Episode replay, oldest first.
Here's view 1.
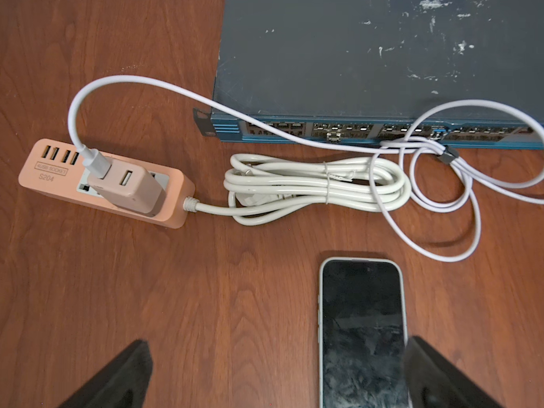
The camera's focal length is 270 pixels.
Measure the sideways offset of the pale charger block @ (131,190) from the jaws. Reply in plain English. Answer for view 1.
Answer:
11.1 cm to the left, more or less.
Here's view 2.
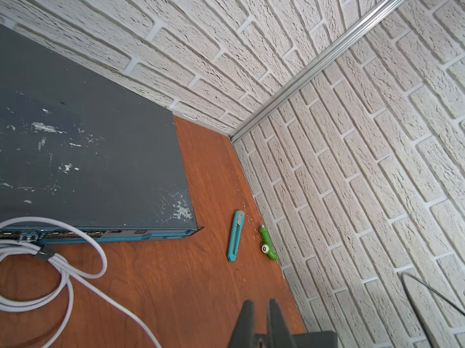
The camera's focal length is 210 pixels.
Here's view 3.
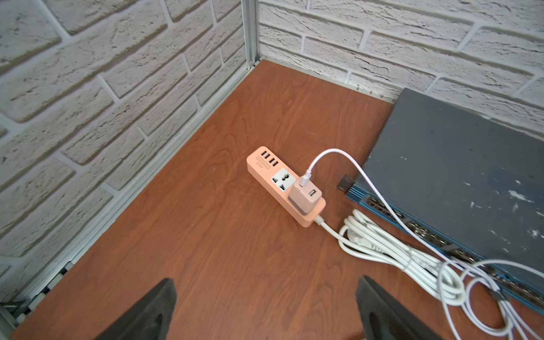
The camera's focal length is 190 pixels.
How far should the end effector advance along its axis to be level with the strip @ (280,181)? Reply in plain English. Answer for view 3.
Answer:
22.9 cm in the pointing direction.
